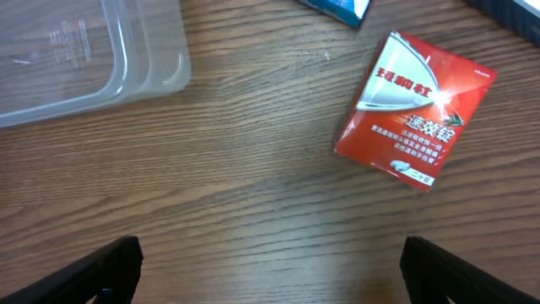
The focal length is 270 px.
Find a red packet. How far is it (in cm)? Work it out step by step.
Position in the image: (414, 110)
Edge pixels: (387, 171), (441, 49)
Apparent size = √((441 - 387)² + (171 - 49)²) = 133 px
True size ≈ 8.4 cm
Depth = focal length × true size / apparent size = 270 × 8.4 / 133 = 17.1 cm
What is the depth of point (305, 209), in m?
0.237
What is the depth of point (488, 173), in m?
0.205
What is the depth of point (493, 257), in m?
0.215
